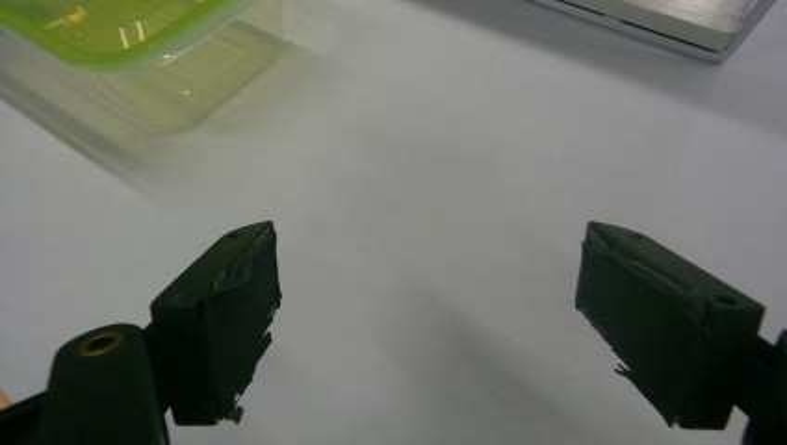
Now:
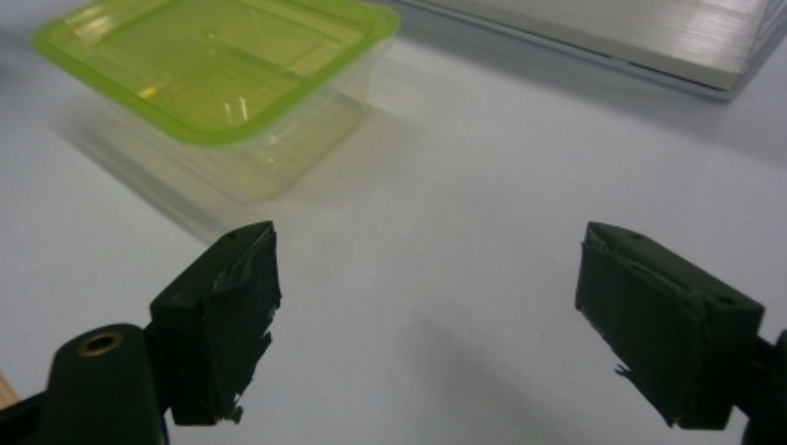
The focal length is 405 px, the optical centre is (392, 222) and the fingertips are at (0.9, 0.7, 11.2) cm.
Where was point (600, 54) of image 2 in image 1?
[593, 12]
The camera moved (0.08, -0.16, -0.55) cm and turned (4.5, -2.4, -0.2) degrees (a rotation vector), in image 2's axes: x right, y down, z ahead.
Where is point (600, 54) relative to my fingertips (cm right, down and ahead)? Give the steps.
Match in image 1: (593, 12)
Lens distortion: small
With the camera's turn undone = (593, 12) rotated by (-4.5, 2.4, 0.2) degrees = (607, 48)
Parallax in x = 607 − 600 = 7 px, too small to triangulate
Depth by eye ≈ 23.3 cm
Right of the camera = (x − centre x) × depth ÷ focal length = (600 − 392) × 23.3 ÷ 405 = 12.0 cm
Down from the camera = (y − centre y) × depth ÷ focal length = (54 − 222) × 23.3 ÷ 405 = -9.7 cm
From the fingertips = (right, down, depth) − fingertips = (12.0, -9.7, 23.3) − (0.9, 0.7, 11.2) = (11.1, -10.4, 12.1) cm
Would closing now pinch that exact spot? no
